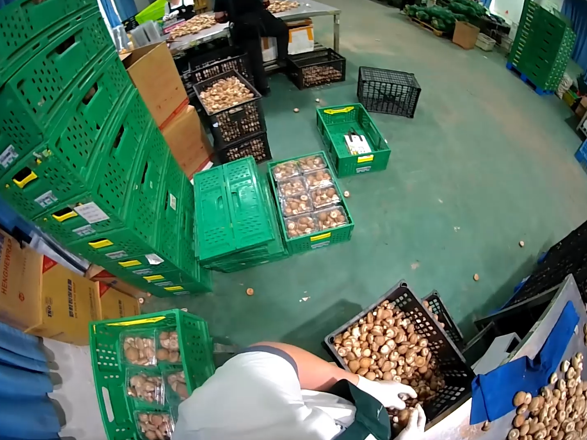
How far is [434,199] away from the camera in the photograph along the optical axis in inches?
62.84

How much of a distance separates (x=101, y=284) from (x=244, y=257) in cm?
86.1

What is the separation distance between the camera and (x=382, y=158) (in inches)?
65.59

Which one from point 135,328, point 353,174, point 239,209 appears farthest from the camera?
point 353,174

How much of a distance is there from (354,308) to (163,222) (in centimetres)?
107.7

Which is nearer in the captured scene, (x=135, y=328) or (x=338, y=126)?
(x=135, y=328)

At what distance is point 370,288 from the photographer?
1358 mm

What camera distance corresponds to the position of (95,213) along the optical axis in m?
0.598

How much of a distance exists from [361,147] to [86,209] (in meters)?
1.783

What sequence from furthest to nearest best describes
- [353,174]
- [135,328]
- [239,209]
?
[353,174] → [239,209] → [135,328]

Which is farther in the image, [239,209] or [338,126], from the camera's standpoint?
[338,126]

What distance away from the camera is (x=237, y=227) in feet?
4.080

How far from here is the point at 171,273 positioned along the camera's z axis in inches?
43.53

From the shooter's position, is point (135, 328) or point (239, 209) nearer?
point (135, 328)

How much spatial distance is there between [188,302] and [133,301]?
402mm

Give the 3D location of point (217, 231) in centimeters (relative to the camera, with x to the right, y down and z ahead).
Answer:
(-38.8, 5.8, 124.3)

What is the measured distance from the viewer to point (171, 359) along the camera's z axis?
2.188ft

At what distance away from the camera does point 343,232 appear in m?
1.431

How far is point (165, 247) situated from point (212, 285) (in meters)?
0.526

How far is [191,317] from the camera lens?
27.58 inches

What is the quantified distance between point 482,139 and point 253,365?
2038 millimetres

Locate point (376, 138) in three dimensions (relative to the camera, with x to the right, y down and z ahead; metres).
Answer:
(0.621, -0.606, 1.743)

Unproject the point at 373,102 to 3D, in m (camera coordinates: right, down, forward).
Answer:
(0.720, -1.064, 2.027)
